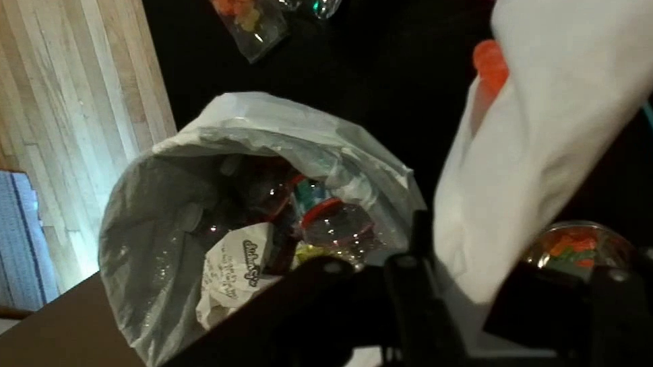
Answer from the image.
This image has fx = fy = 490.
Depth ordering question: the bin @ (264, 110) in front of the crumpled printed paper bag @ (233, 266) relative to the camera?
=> Yes.
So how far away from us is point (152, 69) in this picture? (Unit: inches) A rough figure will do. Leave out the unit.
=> 61
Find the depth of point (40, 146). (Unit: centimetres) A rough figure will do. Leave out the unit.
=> 184
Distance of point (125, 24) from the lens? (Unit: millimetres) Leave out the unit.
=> 1538
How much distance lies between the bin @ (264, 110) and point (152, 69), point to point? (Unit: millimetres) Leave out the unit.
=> 1325
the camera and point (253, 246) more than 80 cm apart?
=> No.
